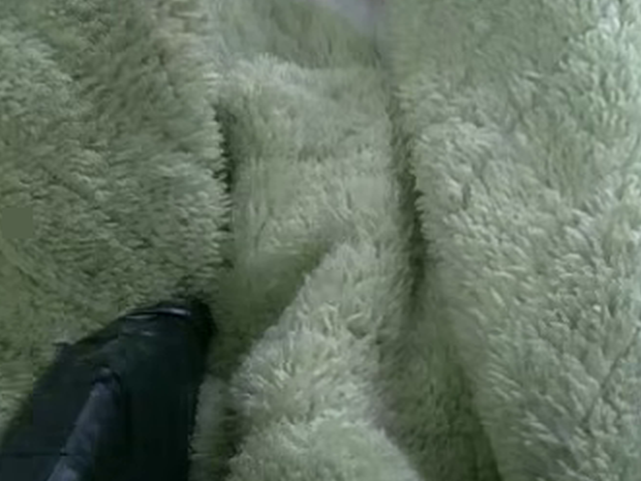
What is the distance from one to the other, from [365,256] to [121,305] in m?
0.030

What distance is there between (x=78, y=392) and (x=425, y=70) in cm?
5.5

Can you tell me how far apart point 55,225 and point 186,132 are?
0.019 meters

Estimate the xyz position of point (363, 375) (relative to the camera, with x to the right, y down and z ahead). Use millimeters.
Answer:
(5, 15, 84)

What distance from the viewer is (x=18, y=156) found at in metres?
0.088

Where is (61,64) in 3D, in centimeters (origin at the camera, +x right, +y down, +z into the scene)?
(-2.9, -2.0, 8.9)

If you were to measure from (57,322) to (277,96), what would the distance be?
0.127 ft

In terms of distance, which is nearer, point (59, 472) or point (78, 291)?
point (59, 472)

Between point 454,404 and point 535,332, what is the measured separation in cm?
1.2

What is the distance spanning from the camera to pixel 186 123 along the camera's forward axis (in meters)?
0.092

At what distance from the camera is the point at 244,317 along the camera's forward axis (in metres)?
0.095

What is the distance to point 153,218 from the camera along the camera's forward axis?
92 millimetres

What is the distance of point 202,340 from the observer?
92 mm

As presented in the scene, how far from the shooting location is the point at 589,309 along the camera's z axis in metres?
0.081

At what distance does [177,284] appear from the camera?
94mm

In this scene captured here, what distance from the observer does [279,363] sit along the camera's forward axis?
0.084 metres

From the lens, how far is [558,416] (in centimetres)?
7.7

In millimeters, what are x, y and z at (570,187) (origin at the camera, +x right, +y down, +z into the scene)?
(28, -6, 85)

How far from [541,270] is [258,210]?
3.5 centimetres

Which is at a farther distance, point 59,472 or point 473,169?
point 473,169
